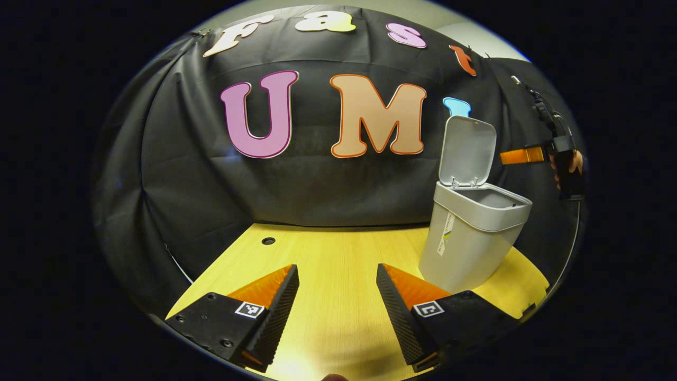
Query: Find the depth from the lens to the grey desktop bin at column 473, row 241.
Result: About 212 mm
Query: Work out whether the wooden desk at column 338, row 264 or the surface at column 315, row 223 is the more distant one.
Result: The surface at column 315, row 223
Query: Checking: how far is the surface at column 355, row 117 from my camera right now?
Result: About 443 mm
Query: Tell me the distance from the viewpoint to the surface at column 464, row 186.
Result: About 336 mm
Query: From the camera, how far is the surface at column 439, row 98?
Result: About 416 mm
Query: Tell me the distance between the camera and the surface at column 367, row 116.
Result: About 442 mm
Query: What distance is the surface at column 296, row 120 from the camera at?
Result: About 441 mm
